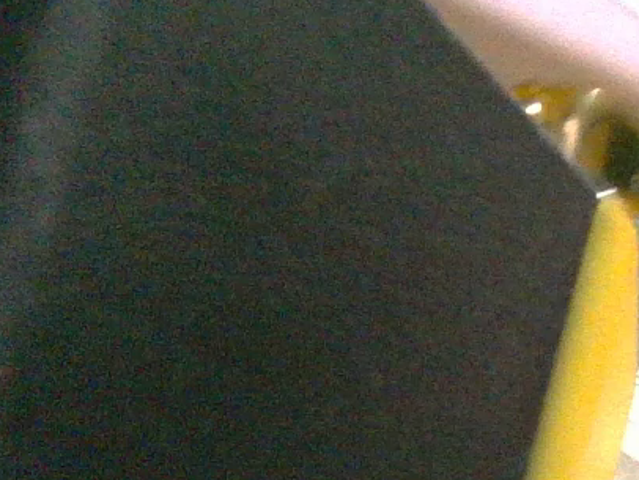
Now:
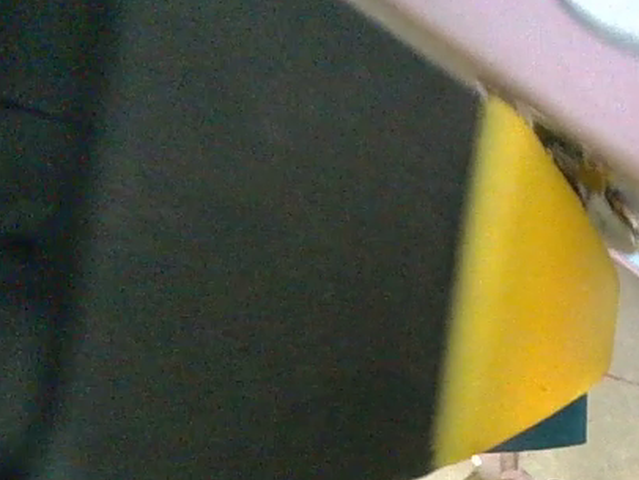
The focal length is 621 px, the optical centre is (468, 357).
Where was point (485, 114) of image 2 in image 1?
moved
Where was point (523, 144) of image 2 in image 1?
moved
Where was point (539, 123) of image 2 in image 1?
moved
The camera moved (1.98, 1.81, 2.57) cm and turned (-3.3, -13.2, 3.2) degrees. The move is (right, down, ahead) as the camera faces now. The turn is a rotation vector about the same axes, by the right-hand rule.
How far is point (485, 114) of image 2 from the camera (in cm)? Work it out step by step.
In image 1: it moved, so can't triangulate
Depth ≈ 5.9 cm
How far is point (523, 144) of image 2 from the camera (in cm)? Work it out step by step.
In image 1: it moved, so can't triangulate
Depth ≈ 6.1 cm
